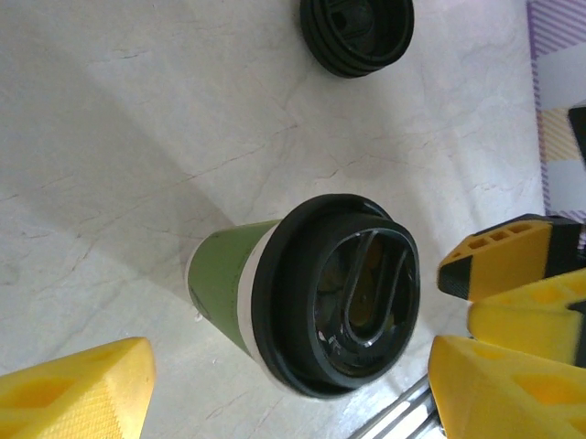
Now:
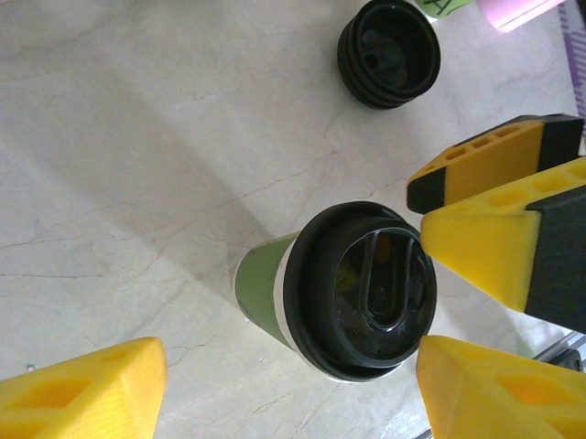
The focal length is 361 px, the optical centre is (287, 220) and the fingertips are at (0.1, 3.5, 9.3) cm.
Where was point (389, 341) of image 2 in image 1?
[367, 356]
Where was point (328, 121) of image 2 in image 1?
[288, 89]
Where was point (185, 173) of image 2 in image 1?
[116, 151]
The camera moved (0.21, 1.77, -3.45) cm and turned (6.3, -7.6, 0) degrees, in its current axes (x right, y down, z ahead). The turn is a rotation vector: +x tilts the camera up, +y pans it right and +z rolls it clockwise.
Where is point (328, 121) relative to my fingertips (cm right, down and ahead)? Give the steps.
In image 1: (288, 89)
Lens distortion: small
With the camera's turn undone = (288, 89) rotated by (-6.3, 7.6, 0) degrees = (335, 131)
Shift in y = 131 - 121 = 10 px
Pixels from centre = 131 - 220 = -89 px
Depth = (focal length * move down - pixels from centre * move ahead) / shift = (361 * 1.77 - (-89) * (-3.45)) / 10 = (638.97 - 307.05) / 10 = 331.92 / 10 = 33.2 cm
Right of the camera = (x - centre x) * depth / focal length = (328 - 287) * 33.2 / 361 = 3.8 cm
Down from the camera = (y - centre y) * depth / focal length = (121 - 220) * 33.2 / 361 = -9.1 cm
From the fingertips = (right, down, depth) - fingertips = (3.8, -9.1, 33.2) - (0.1, 3.5, 9.3) = (3.7, -12.6, 23.9) cm
Between the fingers? no
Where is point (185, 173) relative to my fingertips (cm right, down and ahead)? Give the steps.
In image 1: (116, 151)
Lens distortion: small
With the camera's turn undone = (116, 151) rotated by (-6.3, 7.6, 0) degrees = (173, 194)
Shift in y = 194 - 173 = 21 px
Pixels from centre = 194 - 220 = -26 px
Depth = (focal length * move down - pixels from centre * move ahead) / shift = (361 * 1.77 - (-26) * (-3.45)) / 21 = (638.97 - 89.7) / 21 = 549.27 / 21 = 26.2 cm
Right of the camera = (x - centre x) * depth / focal length = (185 - 287) * 26.2 / 361 = -7.4 cm
Down from the camera = (y - centre y) * depth / focal length = (173 - 220) * 26.2 / 361 = -3.4 cm
From the fingertips = (right, down, depth) - fingertips = (-7.4, -3.4, 26.2) - (0.1, 3.5, 9.3) = (-7.5, -6.9, 16.9) cm
Between the fingers? no
